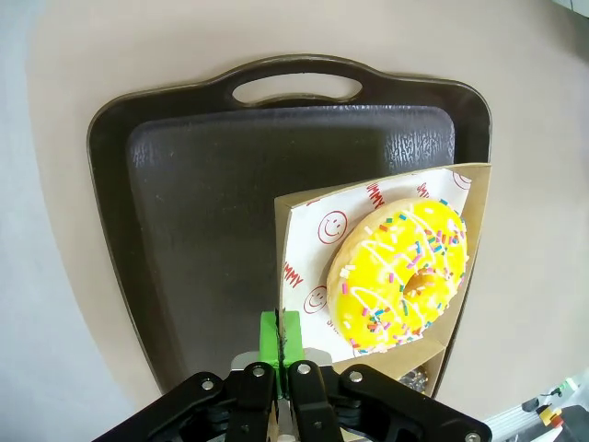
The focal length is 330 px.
How far does the yellow donut at <400, 277> sit from the point at <79, 198>? Answer: 23.5 centimetres
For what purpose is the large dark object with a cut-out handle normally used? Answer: It is normally used for carrying or serving food and other items.
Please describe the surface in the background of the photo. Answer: The background is a plain, pale surface with beige and bluish-white areas.
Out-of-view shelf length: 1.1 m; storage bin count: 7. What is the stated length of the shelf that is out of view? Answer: The stated length of the shelf is 1.1 m.
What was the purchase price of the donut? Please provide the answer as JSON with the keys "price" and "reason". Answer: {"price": null, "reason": "The price cannot be determined from the photo."}
What's the range from the camera to the point at <470, 373>? Answer: 36.0 centimetres
